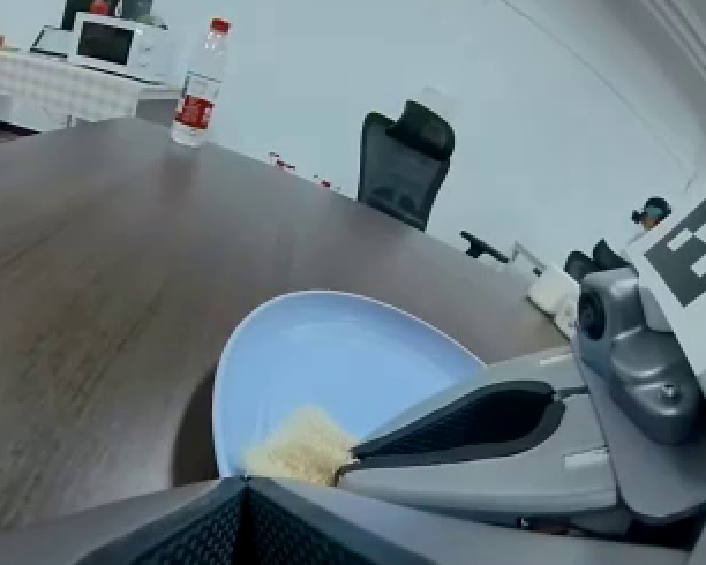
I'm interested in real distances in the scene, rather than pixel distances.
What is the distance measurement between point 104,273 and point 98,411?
117mm

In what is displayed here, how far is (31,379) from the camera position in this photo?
0.369 feet

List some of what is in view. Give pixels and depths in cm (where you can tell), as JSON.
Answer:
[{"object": "light blue plate", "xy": [342, 365], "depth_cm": 24.1}, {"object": "water bottle", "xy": [188, 111]}, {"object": "yellow sponge", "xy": [296, 448], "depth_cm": 13.5}]

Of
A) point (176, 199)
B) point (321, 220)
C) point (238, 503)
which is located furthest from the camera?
point (321, 220)

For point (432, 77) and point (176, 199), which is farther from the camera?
point (432, 77)

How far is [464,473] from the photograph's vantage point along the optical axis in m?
0.109

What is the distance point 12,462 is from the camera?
8.2cm

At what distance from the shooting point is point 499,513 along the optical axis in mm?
94

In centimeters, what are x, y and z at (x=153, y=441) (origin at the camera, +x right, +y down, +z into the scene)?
(-8.6, 7.3, 12.9)

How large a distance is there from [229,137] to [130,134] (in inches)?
88.60

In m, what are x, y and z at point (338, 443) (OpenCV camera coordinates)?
(-0.004, 0.072, 0.150)

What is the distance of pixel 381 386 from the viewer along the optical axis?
0.248m

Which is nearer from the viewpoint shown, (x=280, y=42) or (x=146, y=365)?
(x=146, y=365)

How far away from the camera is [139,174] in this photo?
0.373 meters

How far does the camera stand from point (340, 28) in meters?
2.348

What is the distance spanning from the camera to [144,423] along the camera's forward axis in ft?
0.437

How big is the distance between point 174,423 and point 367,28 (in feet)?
9.739

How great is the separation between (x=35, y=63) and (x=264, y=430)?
6.907 feet
